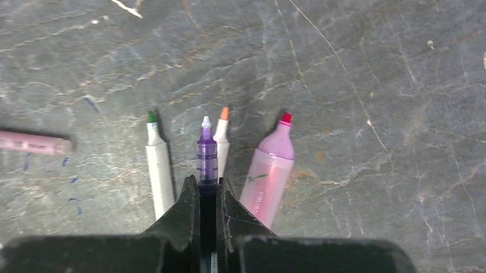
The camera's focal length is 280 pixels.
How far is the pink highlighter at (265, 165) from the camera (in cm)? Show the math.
Physical size ≈ 2.2 cm
Edges: (252, 161), (288, 173)
Size in pixels = √((288 − 252)² + (173 − 161)²) = 38 px
Distance = focal length × physical size / size in pixels = 280 × 2.2 / 38 = 16.2 cm
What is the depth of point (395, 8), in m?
0.155
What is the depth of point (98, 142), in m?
0.180
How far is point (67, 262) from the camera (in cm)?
3.2
